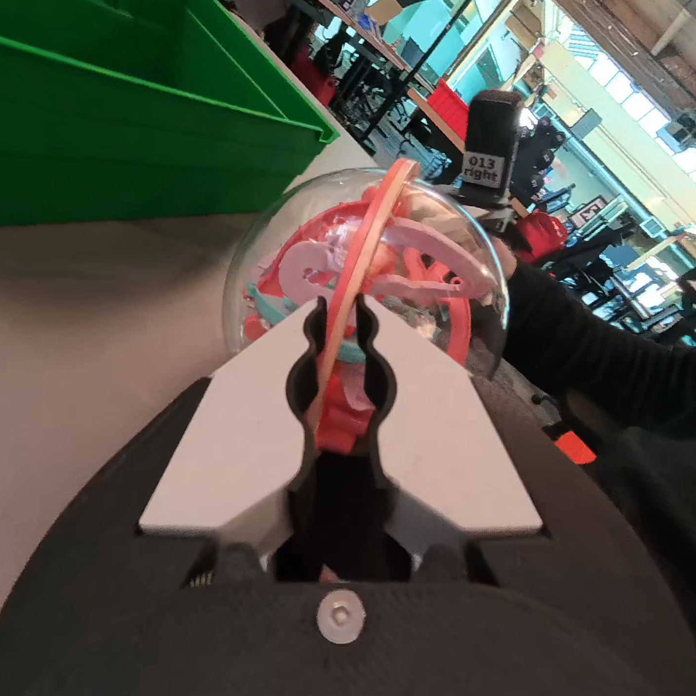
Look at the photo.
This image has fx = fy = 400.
Query: So how far away from us is the spot at (190,447) in this picture?
1. 154 mm 2. 38 mm 3. 77 mm
Result: 3
Query: please estimate depth for the spot at (662,472)
1. 242 mm 2. 33 mm 3. 125 mm 4. 65 mm
Result: 1
Query: what is distance of the spot at (214,335) to the camera
1. 362 mm 2. 258 mm
Result: 2
